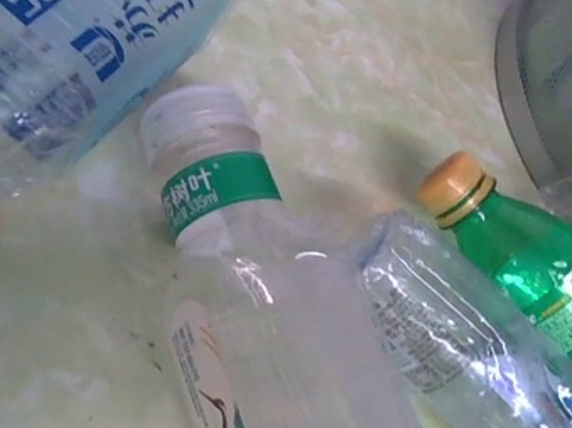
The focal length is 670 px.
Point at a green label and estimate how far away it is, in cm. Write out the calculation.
Pixel: (221, 181)
Opposite edges: (163, 207), (268, 169)
Size in the image = √((268 − 163)² + (207 − 169)²) = 112 px
Physical size ≈ 3.8 cm
Depth = focal length × physical size / size in the image = 670 × 3.8 / 112 = 22.7 cm
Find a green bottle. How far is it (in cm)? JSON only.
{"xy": [547, 265], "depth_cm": 28.0}
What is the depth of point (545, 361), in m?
0.261
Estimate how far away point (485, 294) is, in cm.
25.4
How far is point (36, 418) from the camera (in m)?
0.202
